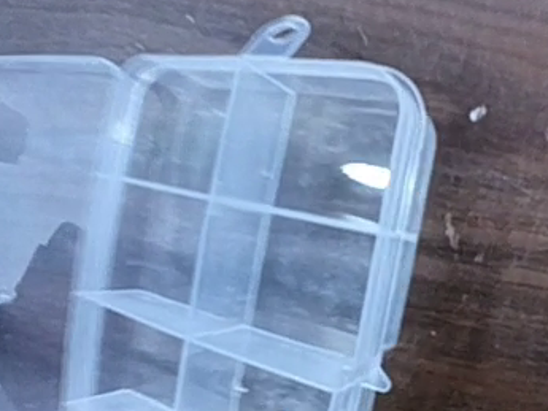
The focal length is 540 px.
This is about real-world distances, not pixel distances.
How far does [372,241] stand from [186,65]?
0.058 metres

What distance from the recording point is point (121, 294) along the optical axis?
122mm

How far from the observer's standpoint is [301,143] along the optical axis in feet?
0.364

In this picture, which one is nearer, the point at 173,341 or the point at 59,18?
the point at 173,341

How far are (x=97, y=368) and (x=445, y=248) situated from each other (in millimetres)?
86

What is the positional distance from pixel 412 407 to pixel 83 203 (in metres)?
0.092

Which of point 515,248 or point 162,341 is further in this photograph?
point 162,341

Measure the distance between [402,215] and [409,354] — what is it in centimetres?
2.9

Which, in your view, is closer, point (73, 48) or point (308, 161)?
point (308, 161)

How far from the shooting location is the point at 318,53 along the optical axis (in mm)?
115

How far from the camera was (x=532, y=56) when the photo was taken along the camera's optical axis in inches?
3.96

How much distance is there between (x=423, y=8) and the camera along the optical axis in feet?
0.357

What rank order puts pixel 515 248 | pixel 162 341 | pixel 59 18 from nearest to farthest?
1. pixel 515 248
2. pixel 162 341
3. pixel 59 18

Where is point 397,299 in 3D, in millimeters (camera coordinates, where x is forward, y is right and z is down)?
(105, 25, 19)

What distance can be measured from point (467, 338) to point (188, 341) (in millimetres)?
57

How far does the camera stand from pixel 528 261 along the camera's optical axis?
98 millimetres

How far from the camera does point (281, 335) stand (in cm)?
11.0

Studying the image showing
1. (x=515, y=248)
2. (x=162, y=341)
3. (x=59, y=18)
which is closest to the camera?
(x=515, y=248)

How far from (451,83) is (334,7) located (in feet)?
0.104

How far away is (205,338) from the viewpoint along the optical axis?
4.19 inches

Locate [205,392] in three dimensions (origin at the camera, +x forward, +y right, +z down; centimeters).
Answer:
(11.4, -1.6, 4.1)

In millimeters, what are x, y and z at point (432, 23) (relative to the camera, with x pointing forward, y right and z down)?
(108, 33, -40)

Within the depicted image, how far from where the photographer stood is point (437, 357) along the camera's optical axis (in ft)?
0.336
